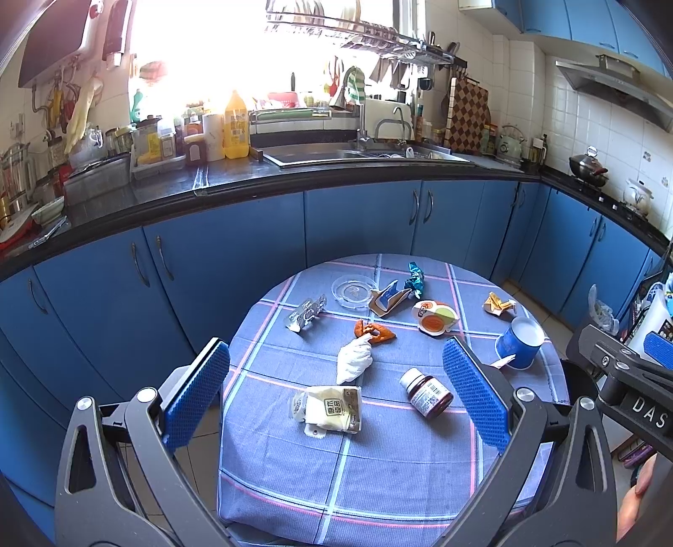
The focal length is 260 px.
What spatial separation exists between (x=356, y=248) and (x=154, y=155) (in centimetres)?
74.5

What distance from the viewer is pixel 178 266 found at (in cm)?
51.1

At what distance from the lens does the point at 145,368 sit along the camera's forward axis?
0.589 m

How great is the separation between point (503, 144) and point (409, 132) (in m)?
0.793

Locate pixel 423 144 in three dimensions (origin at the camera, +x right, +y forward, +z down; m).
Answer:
(0.445, 1.149, -0.639)

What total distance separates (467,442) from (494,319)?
263 millimetres

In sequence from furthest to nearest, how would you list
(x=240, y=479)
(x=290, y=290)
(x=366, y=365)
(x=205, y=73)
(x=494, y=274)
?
(x=494, y=274)
(x=205, y=73)
(x=290, y=290)
(x=366, y=365)
(x=240, y=479)

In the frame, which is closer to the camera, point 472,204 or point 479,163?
point 472,204

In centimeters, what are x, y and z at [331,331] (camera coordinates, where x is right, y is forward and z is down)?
(-0.6, 41.2, 9.7)

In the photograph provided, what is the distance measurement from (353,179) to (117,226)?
567 mm

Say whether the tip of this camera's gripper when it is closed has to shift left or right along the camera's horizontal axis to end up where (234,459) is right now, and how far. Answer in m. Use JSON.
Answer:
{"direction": "left", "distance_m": 0.118}

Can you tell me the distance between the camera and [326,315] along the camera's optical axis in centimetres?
44.2

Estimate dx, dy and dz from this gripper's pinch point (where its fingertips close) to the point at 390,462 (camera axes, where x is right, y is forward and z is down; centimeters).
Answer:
(6.4, 10.5, 18.6)

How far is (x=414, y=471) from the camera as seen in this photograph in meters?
0.223

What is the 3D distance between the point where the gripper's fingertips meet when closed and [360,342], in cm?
23.7

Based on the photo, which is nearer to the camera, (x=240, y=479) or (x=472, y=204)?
(x=240, y=479)

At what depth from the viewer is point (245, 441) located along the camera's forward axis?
25.0cm

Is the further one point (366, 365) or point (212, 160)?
point (212, 160)

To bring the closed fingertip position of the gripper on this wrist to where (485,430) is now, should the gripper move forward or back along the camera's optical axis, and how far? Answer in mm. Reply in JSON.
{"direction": "back", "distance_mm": 63}

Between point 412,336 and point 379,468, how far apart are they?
0.732 feet

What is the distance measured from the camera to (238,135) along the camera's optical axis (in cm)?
72.2

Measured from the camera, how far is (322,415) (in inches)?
10.92

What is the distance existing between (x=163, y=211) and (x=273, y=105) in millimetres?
621

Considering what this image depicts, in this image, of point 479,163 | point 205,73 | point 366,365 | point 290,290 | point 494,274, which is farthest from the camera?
point 494,274

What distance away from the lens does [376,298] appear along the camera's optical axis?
0.450 meters

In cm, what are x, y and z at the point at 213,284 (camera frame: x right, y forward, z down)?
(-29.5, 57.6, 3.2)

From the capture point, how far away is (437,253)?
93.8cm
